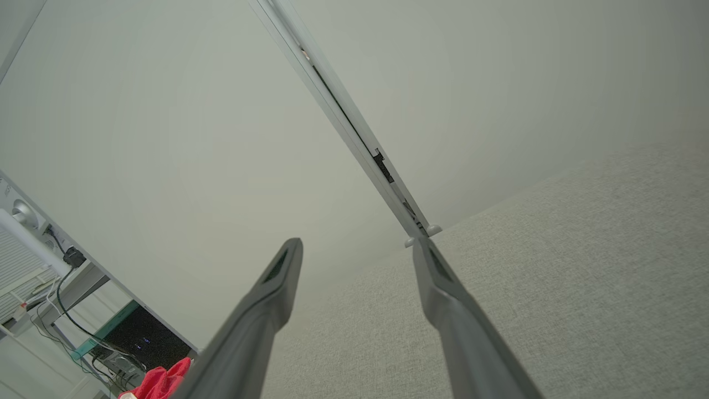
100 centimeters — is the spot at pixel column 504, row 132 closer than that to the camera? Return a boolean. true
Distance of the spot at pixel column 435, row 268 relative to the spot at pixel column 132, row 195? 101.5 centimeters
Depth estimate for the spot at pixel column 435, row 268, please. 9.0 centimeters
From the camera's viewpoint, is the spot at pixel column 217, row 275 closer in than the spot at pixel column 488, row 190? Return a boolean. false
Depth to the spot at pixel column 106, row 169, please. 78.9 centimeters
How far off is the spot at pixel column 383, row 72 from whoever took this picture? 61.2 centimeters
